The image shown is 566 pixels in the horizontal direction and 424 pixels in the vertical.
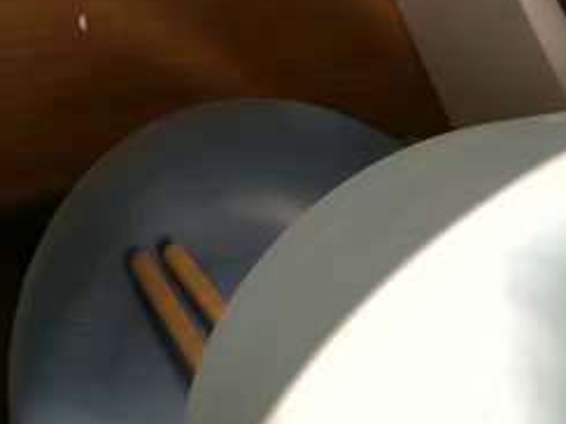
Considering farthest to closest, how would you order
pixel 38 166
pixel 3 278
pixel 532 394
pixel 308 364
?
pixel 38 166 → pixel 3 278 → pixel 532 394 → pixel 308 364

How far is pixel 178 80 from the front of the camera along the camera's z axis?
12.44 inches

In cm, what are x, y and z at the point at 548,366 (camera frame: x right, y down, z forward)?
(4.7, 2.8, 14.2)

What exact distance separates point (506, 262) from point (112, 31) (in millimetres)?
221

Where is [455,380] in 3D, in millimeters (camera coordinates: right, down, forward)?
(30, 30, 138)

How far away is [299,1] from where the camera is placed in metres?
0.368

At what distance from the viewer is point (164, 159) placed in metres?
0.255

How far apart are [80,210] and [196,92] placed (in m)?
0.110

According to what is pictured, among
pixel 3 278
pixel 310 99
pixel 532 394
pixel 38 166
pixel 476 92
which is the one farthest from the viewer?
pixel 476 92

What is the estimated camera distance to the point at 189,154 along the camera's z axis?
0.860 ft

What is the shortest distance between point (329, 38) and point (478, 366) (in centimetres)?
25.4

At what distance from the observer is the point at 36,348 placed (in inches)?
8.35

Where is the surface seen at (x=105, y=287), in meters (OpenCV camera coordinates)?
(-0.062, 0.026, 0.257)

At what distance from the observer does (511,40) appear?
1.171 feet

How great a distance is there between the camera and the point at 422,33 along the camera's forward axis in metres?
0.390

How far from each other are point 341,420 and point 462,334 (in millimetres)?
26

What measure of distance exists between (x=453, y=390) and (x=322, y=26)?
10.23 inches

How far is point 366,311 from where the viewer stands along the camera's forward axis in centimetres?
7.4

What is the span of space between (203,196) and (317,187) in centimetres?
4.5

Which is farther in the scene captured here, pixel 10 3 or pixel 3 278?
pixel 10 3

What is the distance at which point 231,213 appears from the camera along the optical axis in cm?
29.1

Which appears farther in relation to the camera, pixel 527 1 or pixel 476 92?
pixel 476 92

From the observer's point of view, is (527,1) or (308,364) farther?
(527,1)
